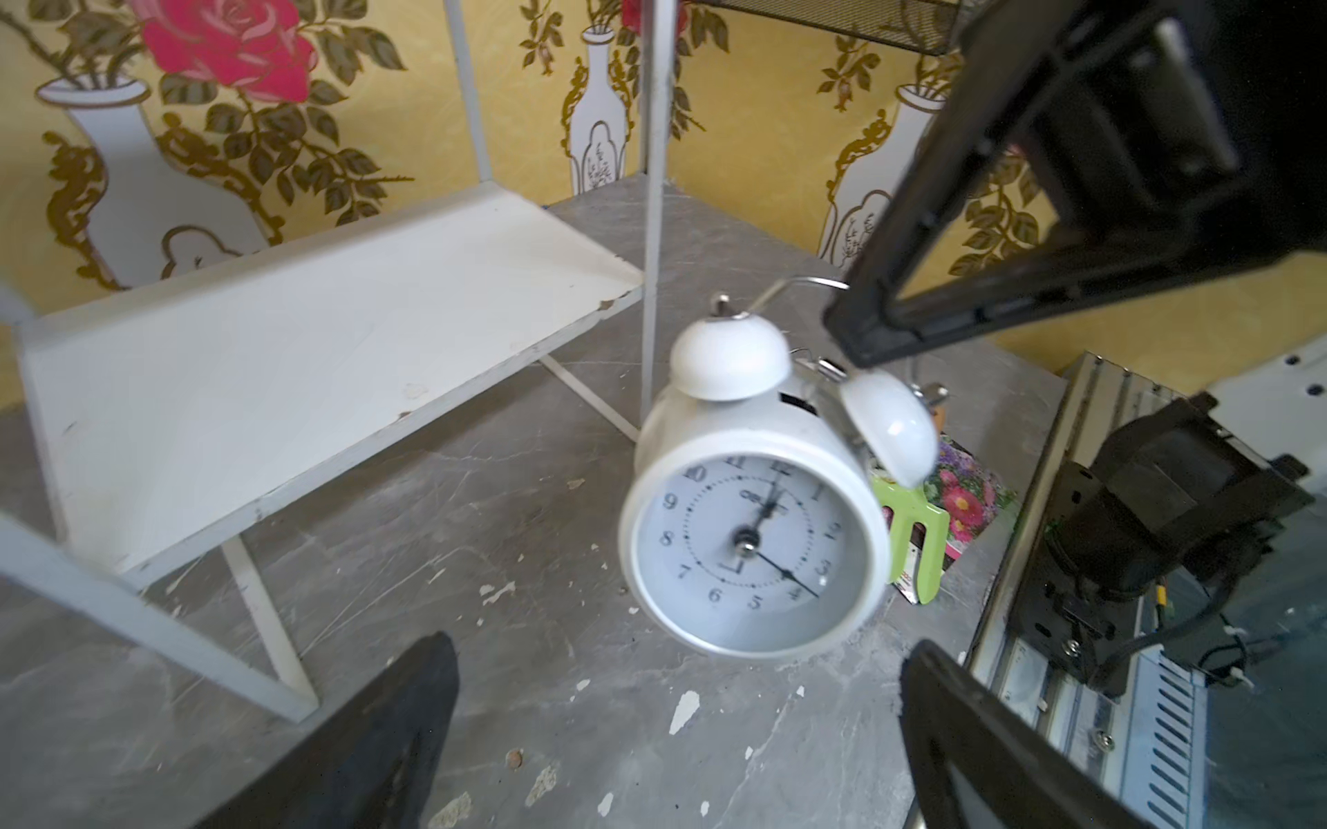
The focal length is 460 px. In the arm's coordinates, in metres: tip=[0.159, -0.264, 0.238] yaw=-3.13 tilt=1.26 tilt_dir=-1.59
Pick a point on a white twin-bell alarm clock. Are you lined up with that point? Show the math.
White twin-bell alarm clock: pixel (762, 565)
Where the gripper would land if lowered straight down: (631, 810)
Gap right in the image ≈ 0.032 m
Gap up in the image ≈ 0.035 m
Image right, in the arm's axes = (cos(yaw), sin(yaw)) = (cos(-3.13), sin(-3.13)) = (-1.000, -0.012)
Image up, in the arm's axes = (-sin(yaw), cos(yaw)) = (0.012, -1.000)
Move = gap right × image right + gap up × image up = 0.032 × (-1.000, -0.012) + 0.035 × (0.012, -1.000) = (-0.032, -0.035) m
Goal = tip + move = (0.159, -0.264) + (-0.032, -0.035) = (0.127, -0.299) m
Length of the move = √((-0.032)² + (-0.035)²) = 0.047 m
Lined up (within 0.02 m)? 0.047 ≥ 0.02, so no
